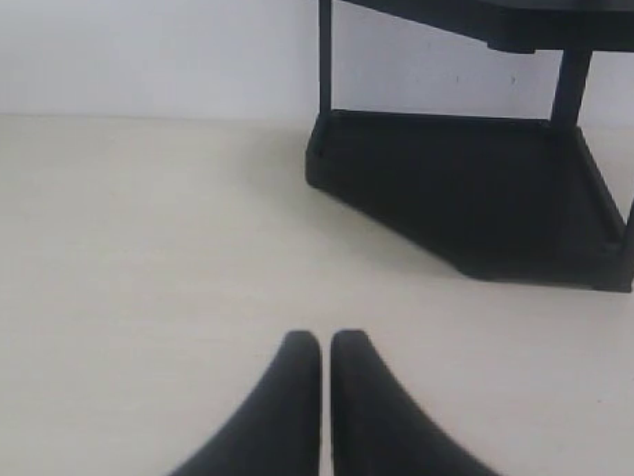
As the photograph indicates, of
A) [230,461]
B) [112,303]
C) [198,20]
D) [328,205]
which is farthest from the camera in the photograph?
[198,20]

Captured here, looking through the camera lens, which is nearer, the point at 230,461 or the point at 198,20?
the point at 230,461

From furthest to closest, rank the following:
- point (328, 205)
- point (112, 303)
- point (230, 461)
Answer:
point (328, 205), point (112, 303), point (230, 461)

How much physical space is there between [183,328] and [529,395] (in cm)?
20.7

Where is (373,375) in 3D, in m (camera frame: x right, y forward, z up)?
(0.008, 0.099, -0.020)

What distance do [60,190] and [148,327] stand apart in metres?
0.209

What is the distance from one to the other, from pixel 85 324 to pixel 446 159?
32.3 centimetres

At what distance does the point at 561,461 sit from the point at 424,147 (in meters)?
0.334

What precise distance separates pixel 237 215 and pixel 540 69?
31.2cm

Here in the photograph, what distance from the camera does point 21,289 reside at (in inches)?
18.13

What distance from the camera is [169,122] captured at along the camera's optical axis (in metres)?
0.694

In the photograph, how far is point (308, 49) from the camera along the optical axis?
649 mm

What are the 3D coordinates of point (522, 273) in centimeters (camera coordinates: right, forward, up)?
(13.7, 45.3, -2.3)

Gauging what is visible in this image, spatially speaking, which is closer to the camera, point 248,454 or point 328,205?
point 248,454

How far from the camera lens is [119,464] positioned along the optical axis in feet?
1.110

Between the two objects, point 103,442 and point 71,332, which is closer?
point 103,442

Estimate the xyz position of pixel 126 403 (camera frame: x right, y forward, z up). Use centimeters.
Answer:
(-10.3, 37.3, -8.9)

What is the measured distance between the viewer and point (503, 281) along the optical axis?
456mm

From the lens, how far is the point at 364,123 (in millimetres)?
649

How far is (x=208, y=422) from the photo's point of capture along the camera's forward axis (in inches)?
14.16

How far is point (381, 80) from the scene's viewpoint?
25.70 inches

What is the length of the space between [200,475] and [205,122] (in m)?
0.645

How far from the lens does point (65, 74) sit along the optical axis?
0.688m
